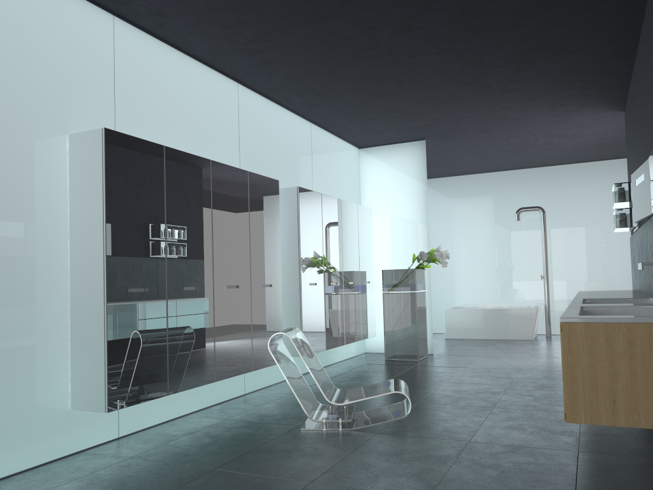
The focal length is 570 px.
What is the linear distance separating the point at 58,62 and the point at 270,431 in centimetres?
356

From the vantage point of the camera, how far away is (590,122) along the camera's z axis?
30.1 feet

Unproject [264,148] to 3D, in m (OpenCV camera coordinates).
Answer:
(-0.81, -1.42, 7.41)

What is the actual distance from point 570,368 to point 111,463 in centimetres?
330

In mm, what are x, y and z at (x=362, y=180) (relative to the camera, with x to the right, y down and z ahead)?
(667, -1427, 10468)

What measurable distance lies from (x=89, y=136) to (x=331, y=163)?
526 cm

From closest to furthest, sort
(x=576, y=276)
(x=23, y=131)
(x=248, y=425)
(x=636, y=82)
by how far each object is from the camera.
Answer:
(x=23, y=131), (x=248, y=425), (x=636, y=82), (x=576, y=276)

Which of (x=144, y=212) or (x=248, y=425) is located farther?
(x=248, y=425)

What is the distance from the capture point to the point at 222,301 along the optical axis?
574 centimetres

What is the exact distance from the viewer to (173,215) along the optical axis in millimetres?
5127

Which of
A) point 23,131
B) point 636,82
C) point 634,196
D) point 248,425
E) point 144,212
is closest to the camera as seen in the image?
point 23,131

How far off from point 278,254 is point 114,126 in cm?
248

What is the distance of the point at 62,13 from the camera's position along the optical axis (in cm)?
460

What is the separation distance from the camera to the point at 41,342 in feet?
14.1

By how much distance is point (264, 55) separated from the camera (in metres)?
6.15

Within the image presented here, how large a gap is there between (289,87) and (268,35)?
5.01 feet

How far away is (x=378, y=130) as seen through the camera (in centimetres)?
932

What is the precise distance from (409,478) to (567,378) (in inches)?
52.0

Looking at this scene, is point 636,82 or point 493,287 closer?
point 636,82

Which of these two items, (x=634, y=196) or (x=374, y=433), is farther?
(x=634, y=196)

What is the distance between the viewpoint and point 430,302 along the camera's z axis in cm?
987

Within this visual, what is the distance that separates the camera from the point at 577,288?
488 inches

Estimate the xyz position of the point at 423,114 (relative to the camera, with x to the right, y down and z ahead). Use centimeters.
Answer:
(146, -214, 850)
